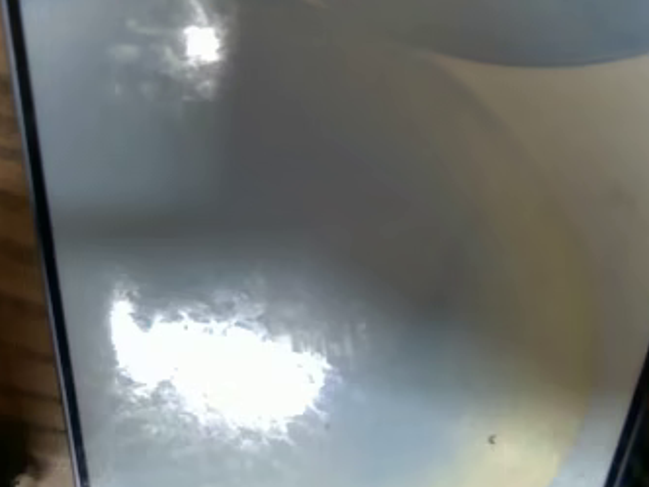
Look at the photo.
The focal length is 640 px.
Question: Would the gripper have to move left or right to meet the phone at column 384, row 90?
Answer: Right

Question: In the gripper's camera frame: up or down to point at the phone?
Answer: Up

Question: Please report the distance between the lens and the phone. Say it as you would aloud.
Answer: Three inches

